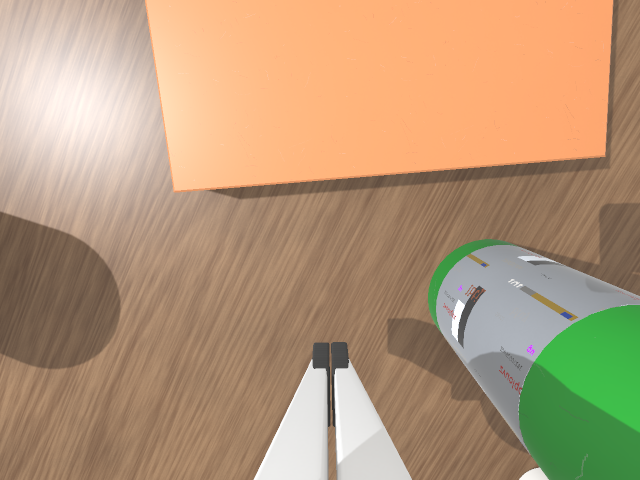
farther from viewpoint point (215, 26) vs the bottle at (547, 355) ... Point (215, 26)
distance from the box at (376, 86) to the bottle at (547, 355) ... 11.1 cm
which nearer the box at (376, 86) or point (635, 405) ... Point (635, 405)
